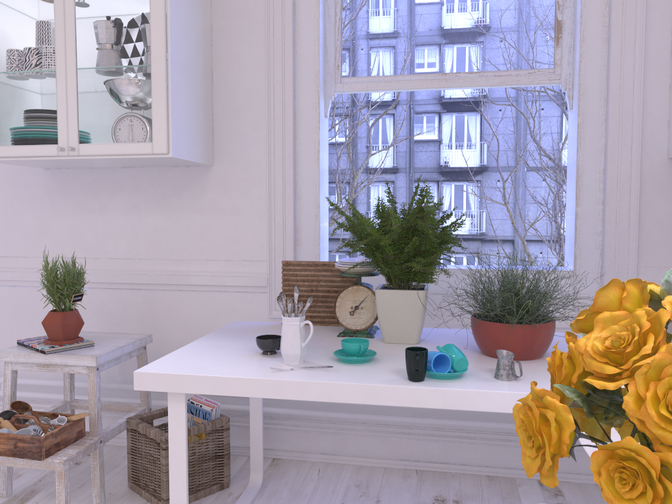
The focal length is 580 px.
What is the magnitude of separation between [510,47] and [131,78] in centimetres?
150

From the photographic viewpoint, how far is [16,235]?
2.70m

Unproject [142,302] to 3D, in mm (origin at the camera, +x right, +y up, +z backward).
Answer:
(-868, -225, -2604)

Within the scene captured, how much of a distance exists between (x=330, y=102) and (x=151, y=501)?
5.67 ft

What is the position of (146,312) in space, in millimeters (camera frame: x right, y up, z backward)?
(-847, -269, -2603)

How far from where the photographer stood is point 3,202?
2.70 m

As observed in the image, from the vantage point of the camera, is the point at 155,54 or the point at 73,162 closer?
the point at 155,54

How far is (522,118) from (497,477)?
3.96 m

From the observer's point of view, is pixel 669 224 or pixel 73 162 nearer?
pixel 669 224

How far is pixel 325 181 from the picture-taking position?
2575 millimetres

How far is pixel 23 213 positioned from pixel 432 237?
1.97 m

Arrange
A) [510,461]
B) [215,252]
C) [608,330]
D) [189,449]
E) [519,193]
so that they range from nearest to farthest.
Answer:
[608,330] → [189,449] → [510,461] → [215,252] → [519,193]

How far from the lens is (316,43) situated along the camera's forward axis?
242 cm

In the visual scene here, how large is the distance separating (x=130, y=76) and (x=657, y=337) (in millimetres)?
2073

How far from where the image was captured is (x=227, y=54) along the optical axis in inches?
96.8

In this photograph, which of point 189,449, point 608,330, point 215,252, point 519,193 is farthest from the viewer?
point 519,193

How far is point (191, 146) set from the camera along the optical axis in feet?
7.51

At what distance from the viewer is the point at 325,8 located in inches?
98.5

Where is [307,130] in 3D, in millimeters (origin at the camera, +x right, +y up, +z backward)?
(-120, 513, -2452)

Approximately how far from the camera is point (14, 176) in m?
2.68

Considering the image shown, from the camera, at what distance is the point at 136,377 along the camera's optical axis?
4.95 ft

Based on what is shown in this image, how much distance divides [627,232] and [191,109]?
5.72 ft

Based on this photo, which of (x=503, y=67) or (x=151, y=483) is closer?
(x=151, y=483)
